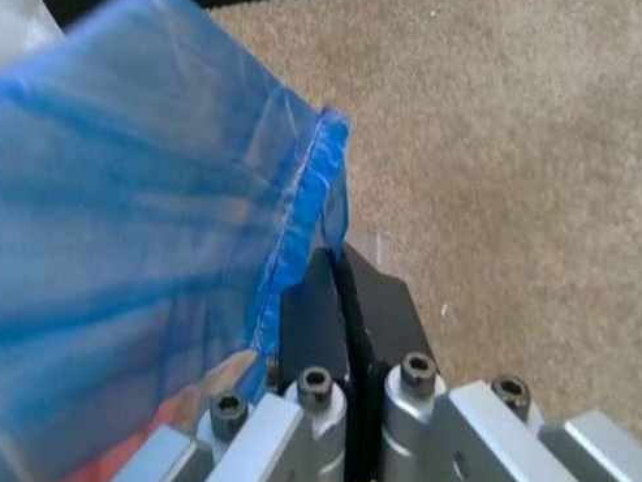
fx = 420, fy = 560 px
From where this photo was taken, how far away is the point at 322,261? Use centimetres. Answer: About 13.1 cm from the camera.
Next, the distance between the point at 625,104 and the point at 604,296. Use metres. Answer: roughly 0.160 m
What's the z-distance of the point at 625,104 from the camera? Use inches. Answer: Somewhere near 16.4 in.
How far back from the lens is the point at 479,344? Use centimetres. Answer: Estimated at 32.8 cm.
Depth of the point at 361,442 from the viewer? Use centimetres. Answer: I'd say 9.8 cm.
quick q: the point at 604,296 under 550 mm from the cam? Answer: Yes
